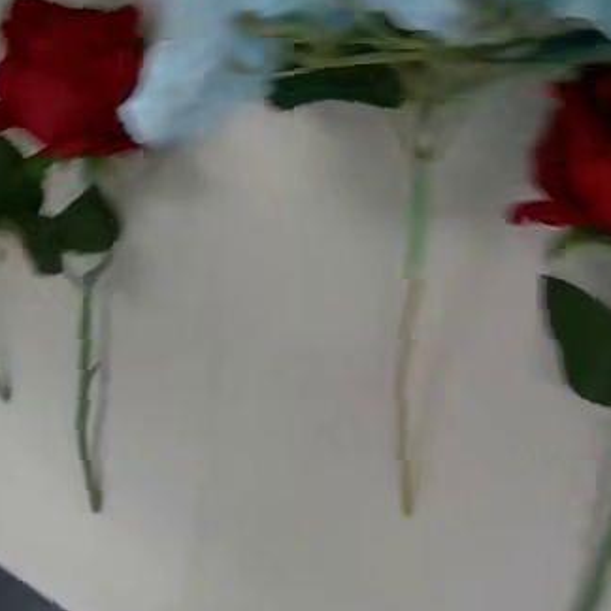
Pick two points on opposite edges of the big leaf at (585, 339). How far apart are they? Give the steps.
Physical size ≈ 3.0 cm
Edges: (564, 372), (607, 307)
Size in pixels = √((607 - 564)² + (372 - 307)²) = 78 px
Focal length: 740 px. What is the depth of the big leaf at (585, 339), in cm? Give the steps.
Depth = focal length × physical size / size in pixels = 740 × 3.0 / 78 = 28.5 cm
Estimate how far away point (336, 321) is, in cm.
33.7
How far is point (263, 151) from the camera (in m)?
0.33
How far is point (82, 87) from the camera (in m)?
0.31
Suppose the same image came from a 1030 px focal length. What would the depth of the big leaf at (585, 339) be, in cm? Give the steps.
Depth = focal length × physical size / size in pixels = 1030 × 3.0 / 78 = 39.6 cm
